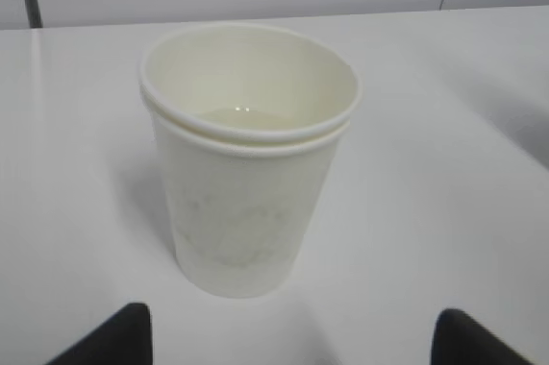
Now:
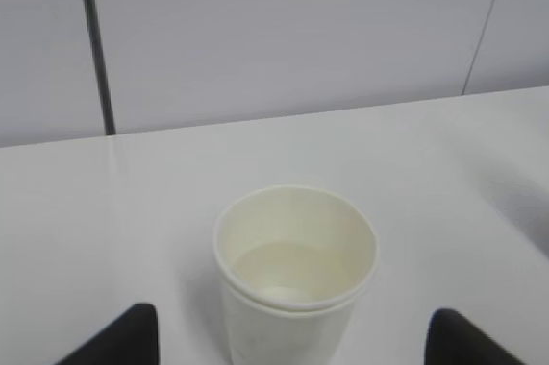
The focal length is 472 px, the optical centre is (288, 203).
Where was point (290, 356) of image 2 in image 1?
[247, 225]
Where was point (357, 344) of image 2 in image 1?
[330, 240]
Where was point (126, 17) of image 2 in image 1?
out of view
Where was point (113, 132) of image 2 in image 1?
[40, 25]
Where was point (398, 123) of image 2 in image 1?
[373, 35]
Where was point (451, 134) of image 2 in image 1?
[430, 48]
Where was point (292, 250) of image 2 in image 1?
[252, 120]
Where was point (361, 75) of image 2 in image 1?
out of view
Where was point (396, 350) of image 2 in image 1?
[376, 246]
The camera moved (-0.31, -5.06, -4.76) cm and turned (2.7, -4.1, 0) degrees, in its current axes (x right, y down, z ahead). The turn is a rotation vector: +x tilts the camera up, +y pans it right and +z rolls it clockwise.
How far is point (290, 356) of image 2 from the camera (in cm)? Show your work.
In image 1: (247, 225)
Lens distortion: small
With the camera's turn undone = (247, 225) rotated by (-2.7, 4.1, 0) degrees = (281, 247)
Shift in y = 247 - 356 = -109 px
Pixels from centre = 247 - 203 = 44 px
Depth = (focal length * move down - pixels from centre * move ahead) / shift = (472 * (-5.06) - 44 * (-4.76)) / (-109) = (-2388.32 - (-209.44)) / (-109) = -2178.88 / (-109) = 20.0 cm
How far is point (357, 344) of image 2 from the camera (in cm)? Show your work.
In image 1: (330, 240)
Lens distortion: small
With the camera's turn undone = (330, 240) rotated by (-2.7, 4.1, 0) degrees = (365, 263)
Shift in y = 263 - 344 = -81 px
Pixels from centre = 263 - 203 = 60 px
Depth = (focal length * move down - pixels from centre * move ahead) / shift = (472 * (-5.06) - 60 * (-4.76)) / (-81) = (-2388.32 - (-285.6)) / (-81) = -2102.72 / (-81) = 26.0 cm
